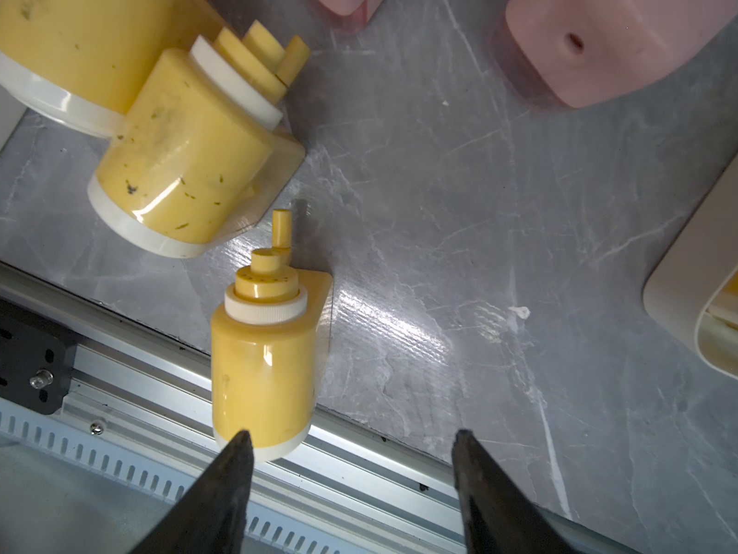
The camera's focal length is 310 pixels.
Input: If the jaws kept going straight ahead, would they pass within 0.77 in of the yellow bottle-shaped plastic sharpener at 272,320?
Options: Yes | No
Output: No
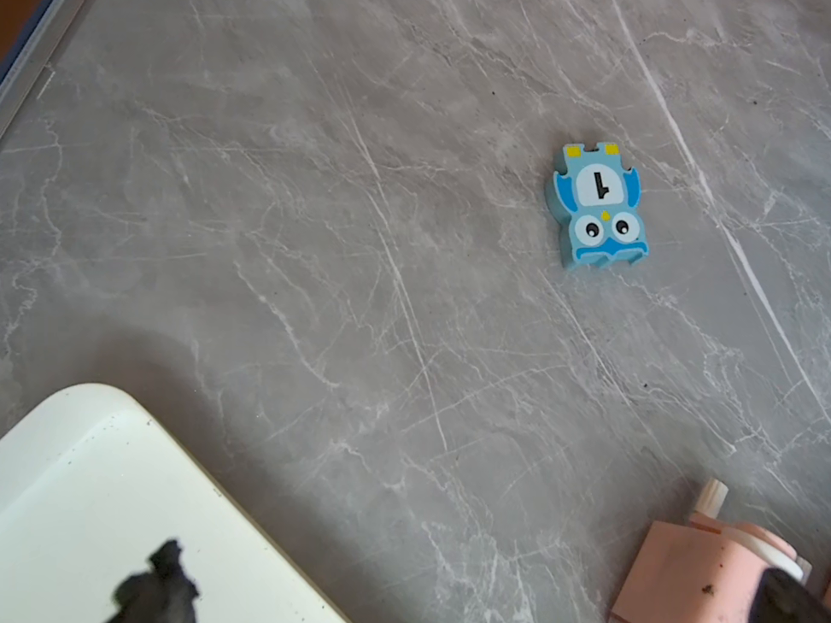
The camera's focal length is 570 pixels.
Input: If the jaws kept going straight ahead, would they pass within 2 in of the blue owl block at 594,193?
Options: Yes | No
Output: No
